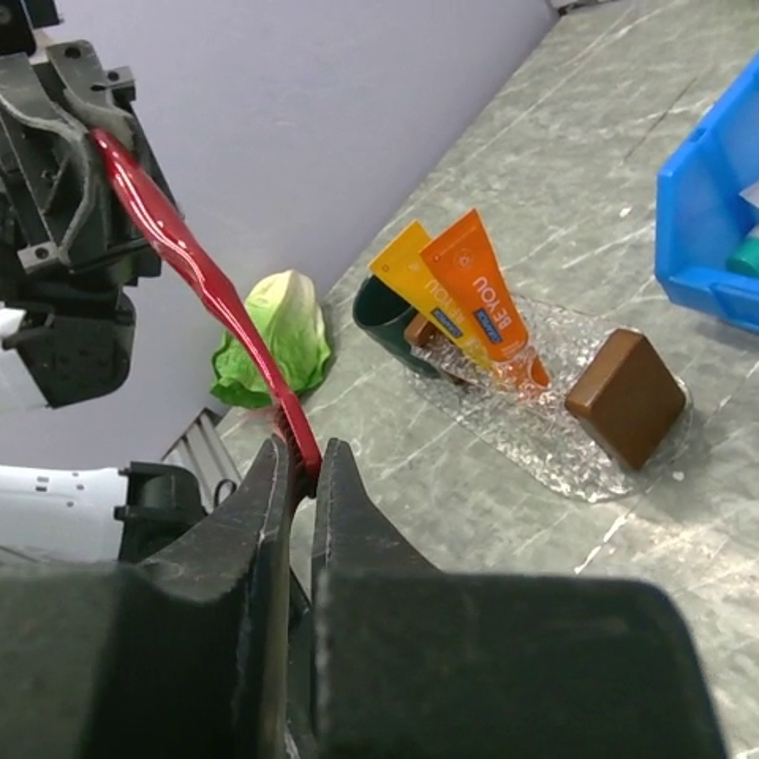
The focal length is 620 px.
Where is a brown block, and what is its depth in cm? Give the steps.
Location: (628, 402)
Opposite edges: (596, 441), (659, 357)
Apparent span = sqrt((659 - 596)**2 + (441 - 357)**2) = 105 px
True span ~ 6.2 cm
Distance from the camera = focal length * true span / apparent span = 620 * 6.2 / 105 = 36.6 cm
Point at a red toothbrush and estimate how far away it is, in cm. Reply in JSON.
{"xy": [151, 209], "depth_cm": 20.3}
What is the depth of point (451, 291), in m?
0.412
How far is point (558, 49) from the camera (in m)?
0.760
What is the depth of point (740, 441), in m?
0.367
